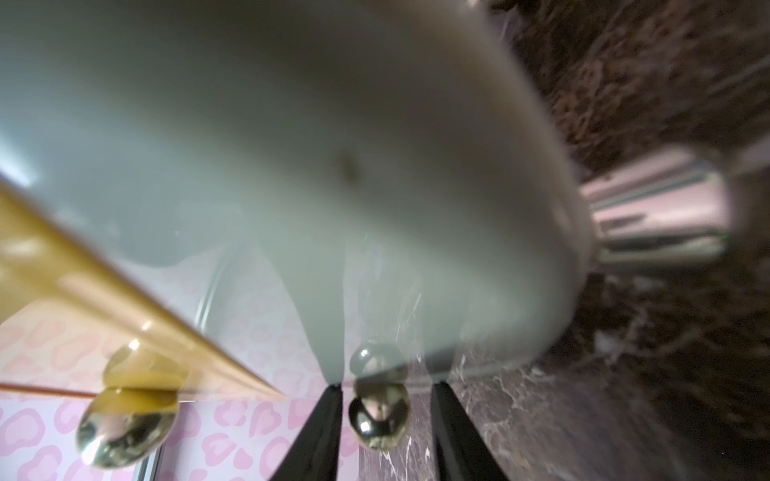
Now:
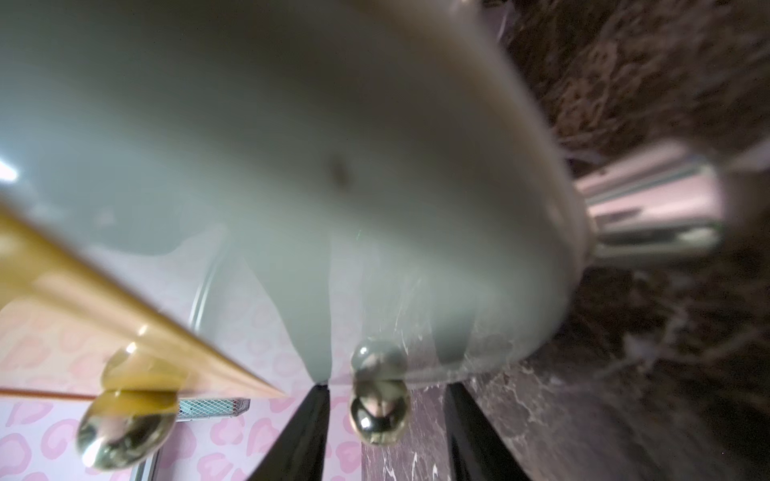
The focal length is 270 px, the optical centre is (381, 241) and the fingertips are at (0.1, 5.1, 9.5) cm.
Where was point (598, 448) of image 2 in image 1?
[569, 431]
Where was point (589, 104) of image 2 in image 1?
[576, 118]
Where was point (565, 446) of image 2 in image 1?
[542, 430]
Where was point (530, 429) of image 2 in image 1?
[513, 414]
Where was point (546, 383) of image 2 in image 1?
[528, 373]
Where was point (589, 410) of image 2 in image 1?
[564, 397]
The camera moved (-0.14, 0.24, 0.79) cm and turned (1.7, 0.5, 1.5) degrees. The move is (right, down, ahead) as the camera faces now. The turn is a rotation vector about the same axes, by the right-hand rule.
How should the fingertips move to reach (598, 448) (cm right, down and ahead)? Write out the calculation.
Match in image 1: (569, 431)
Lens distortion: small, but non-square pixels can throw off triangulation
Estimated depth ≈ 7.8 cm
Right of the camera ≈ 6.3 cm
Down from the camera ≈ 5.6 cm
From the fingertips = (right, down, depth) − fingertips = (6.3, 5.6, 7.8) − (0.1, 5.1, 9.5) = (6.2, 0.5, -1.7) cm
Is that point where the fingertips would close? no
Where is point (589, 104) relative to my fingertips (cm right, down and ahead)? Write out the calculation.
Match in image 1: (576, 118)
Lens distortion: small
Without the rotation = (576, 118) rotated by (-1.7, -0.5, -1.5) degrees = (567, 123)
Disparity in x = 567 − 589 = -22 px
Pixels from centre = 567 − 381 = 186 px
Depth = (focal length × move right − pixels from centre × move ahead) ÷ disparity = (270 × (-0.14) − 186 × 0.79) ÷ (-22) = (-37.8 − 146.94) ÷ (-22) = -184.74 ÷ (-22) = 8.4 cm
Right of the camera ≈ 6.5 cm
Down from the camera ≈ -4.0 cm
From the fingertips = (right, down, depth) − fingertips = (6.5, -4.0, 8.4) − (0.1, 5.1, 9.5) = (6.4, -9.1, -1.1) cm
Is that point where the fingertips would close? no
